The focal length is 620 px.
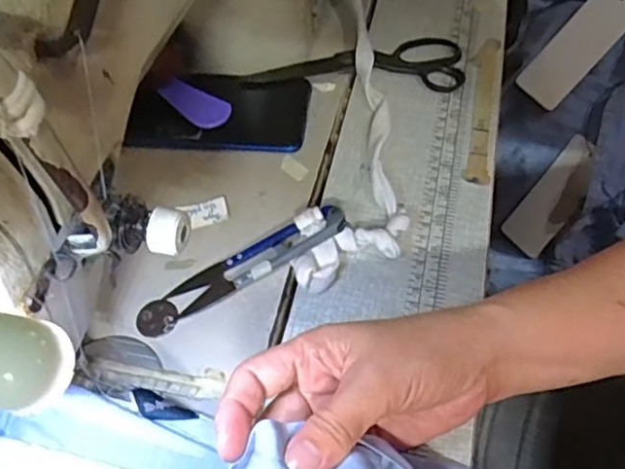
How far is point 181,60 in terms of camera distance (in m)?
0.488

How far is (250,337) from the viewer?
1.200 feet

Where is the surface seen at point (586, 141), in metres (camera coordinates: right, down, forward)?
(0.254, -0.086, 0.568)

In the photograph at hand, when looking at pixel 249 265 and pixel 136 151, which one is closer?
pixel 249 265

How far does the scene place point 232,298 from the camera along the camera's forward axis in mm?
378

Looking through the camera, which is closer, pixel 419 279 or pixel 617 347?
pixel 617 347

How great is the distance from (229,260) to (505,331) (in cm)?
17.4

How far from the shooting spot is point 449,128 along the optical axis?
1.490 feet

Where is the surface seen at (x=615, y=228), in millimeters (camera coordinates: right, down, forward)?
(282, -6, 569)

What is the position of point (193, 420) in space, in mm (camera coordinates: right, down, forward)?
(-60, 94, 317)

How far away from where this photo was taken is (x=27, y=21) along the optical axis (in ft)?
0.651

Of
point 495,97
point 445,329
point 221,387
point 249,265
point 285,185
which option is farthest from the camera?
point 495,97

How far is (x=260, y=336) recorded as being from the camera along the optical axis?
36.7 centimetres

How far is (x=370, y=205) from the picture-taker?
1.359 ft

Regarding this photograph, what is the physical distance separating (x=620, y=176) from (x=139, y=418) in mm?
451

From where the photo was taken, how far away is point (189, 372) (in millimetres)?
354

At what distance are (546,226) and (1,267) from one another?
1.714ft

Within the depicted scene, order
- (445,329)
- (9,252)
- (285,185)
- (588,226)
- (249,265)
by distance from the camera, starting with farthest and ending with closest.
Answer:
(588,226)
(285,185)
(249,265)
(445,329)
(9,252)

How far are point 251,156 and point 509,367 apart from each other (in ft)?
0.773

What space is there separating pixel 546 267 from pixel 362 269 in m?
0.304

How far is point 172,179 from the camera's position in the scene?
17.31 inches

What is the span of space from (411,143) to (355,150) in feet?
0.137

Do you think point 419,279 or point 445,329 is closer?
point 445,329
